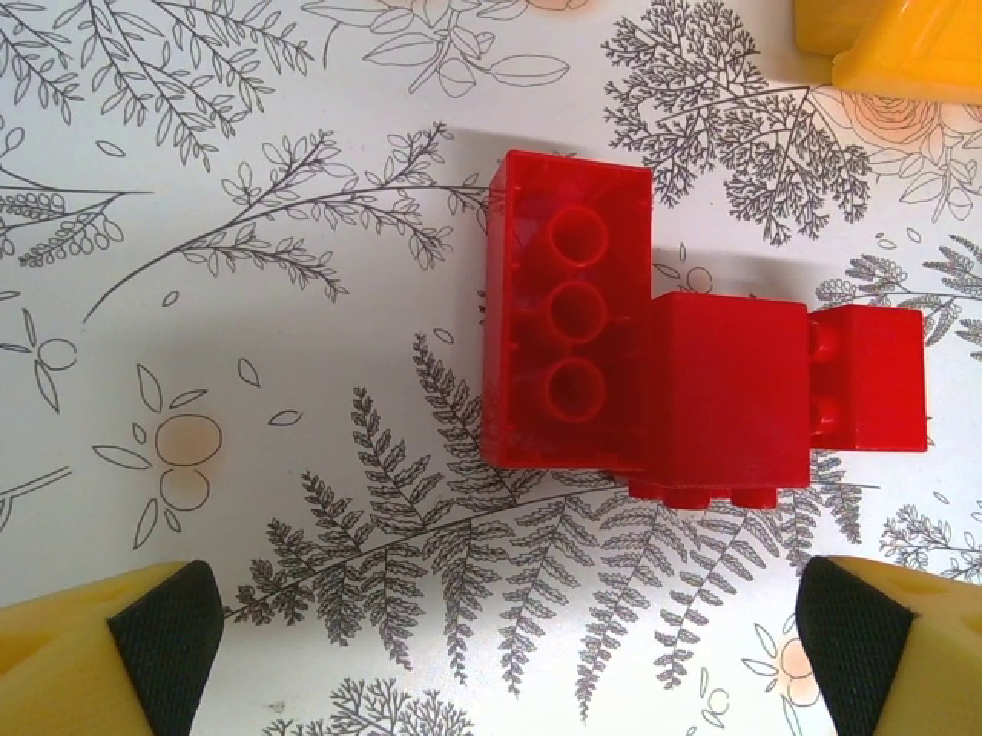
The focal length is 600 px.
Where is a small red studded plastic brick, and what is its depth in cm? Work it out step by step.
Location: (568, 290)
Opposite edges: (562, 467), (571, 158)
Apparent size = √((571 - 562)² + (467 - 158)²) = 309 px
Physical size ≈ 6.3 cm
Depth = focal length · physical size / apparent size = 600 · 6.3 / 309 = 12.2 cm
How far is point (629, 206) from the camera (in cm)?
12.7
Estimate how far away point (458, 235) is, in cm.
14.0
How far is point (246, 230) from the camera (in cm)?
12.9
